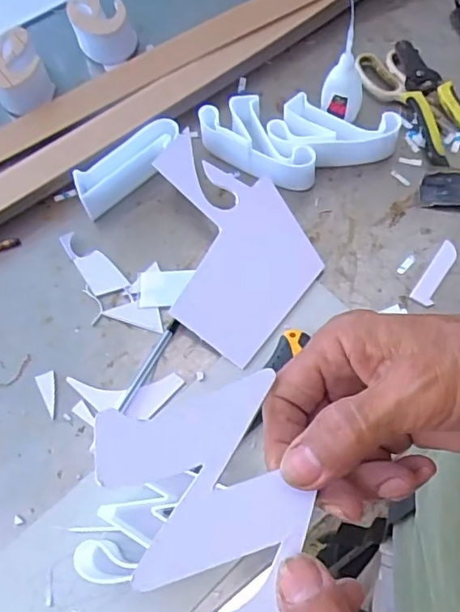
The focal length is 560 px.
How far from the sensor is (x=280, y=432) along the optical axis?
240 mm

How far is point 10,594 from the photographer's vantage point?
451 mm

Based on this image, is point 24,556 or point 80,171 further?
point 80,171

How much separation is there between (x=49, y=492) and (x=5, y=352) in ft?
0.47

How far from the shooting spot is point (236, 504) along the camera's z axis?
22.3cm

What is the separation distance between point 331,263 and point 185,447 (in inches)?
14.32

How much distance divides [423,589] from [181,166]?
17.07 inches

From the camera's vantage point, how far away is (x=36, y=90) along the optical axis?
67.6 centimetres

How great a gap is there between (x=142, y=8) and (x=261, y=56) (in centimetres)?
17.2

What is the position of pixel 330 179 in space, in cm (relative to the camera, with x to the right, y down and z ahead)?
(11.0, -13.8, 60.8)

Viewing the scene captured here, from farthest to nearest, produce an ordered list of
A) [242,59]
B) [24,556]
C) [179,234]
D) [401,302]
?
[242,59] → [179,234] → [401,302] → [24,556]

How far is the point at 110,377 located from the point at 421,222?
34.9cm

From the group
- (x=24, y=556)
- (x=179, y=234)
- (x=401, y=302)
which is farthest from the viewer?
(x=179, y=234)

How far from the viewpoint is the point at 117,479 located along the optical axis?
0.22m

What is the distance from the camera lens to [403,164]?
610mm

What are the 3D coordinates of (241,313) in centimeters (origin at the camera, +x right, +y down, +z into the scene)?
(1.1, 0.7, 53.5)

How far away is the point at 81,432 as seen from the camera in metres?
0.51

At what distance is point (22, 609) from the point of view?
44.6cm

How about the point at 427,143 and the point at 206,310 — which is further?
the point at 427,143

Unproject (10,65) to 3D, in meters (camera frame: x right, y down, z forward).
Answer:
(-0.247, -0.271, 0.645)

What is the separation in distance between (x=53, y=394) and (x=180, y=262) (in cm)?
17.6

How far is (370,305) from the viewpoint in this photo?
1.777 ft

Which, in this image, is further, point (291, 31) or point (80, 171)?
point (291, 31)
